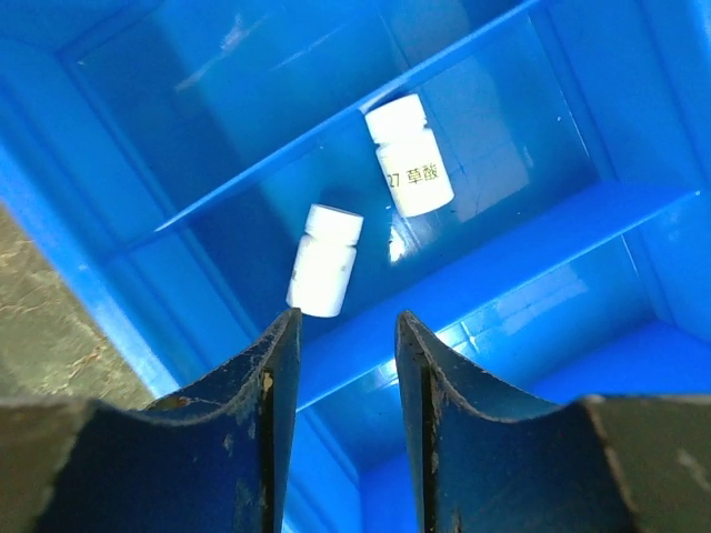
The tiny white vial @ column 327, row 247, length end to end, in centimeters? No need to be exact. Around 5 centimeters.
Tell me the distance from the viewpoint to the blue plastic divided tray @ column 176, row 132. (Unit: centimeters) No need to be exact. Around 19 centimeters.
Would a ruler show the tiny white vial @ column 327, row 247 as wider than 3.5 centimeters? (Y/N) N.
